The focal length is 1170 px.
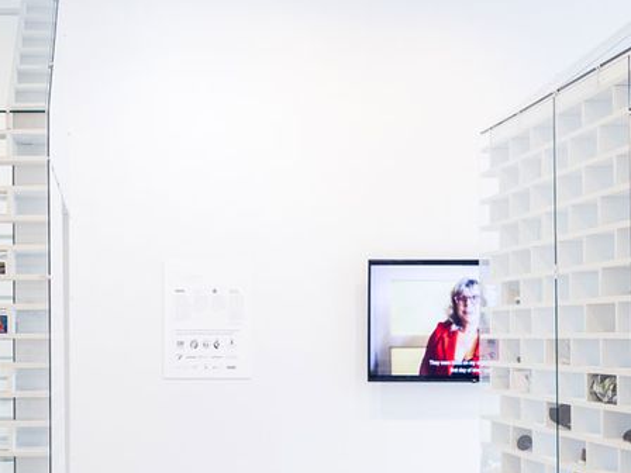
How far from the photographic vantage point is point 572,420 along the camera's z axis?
4.51 metres

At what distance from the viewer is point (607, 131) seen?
4289 millimetres

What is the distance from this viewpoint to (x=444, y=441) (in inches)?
330

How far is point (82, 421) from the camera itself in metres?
8.03

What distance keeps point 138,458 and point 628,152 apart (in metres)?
4.90

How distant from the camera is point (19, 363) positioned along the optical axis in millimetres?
4593

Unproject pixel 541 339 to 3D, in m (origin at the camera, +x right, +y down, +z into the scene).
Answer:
(0.88, 0.42, 4.82)

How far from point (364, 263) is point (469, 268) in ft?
2.42

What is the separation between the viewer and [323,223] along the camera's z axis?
841 centimetres

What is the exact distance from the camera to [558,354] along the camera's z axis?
461 cm

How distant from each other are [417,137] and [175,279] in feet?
6.57

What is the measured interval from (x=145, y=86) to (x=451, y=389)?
3036mm

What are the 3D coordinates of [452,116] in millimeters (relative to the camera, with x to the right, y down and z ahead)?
(949, -846, 8673)

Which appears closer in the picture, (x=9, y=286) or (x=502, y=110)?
(x=9, y=286)

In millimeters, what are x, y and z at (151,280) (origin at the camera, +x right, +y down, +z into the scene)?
(-1154, 310, 8160)

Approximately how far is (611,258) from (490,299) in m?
1.22

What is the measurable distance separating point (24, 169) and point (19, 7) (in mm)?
919

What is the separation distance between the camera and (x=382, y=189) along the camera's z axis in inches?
335

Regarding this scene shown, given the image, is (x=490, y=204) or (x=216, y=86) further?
(x=216, y=86)

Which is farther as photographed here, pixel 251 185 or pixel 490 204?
pixel 251 185

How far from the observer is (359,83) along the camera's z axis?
856cm
